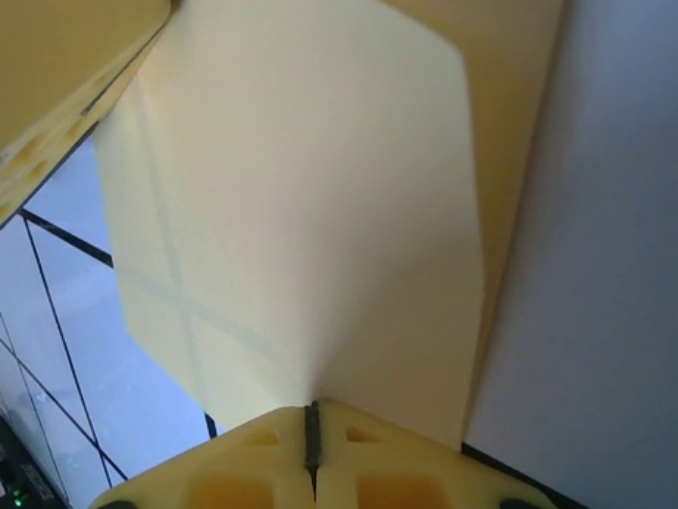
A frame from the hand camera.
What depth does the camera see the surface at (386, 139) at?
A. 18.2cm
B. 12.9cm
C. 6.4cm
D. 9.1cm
C. 6.4cm
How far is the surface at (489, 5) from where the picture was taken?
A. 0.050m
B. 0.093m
A. 0.050m
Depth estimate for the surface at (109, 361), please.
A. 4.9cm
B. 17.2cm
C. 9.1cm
B. 17.2cm
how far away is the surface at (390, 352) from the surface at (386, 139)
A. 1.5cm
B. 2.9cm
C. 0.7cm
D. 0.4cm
B. 2.9cm
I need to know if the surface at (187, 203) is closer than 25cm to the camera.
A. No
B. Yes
B. Yes
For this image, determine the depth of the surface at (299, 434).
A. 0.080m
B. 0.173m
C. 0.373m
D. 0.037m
A. 0.080m
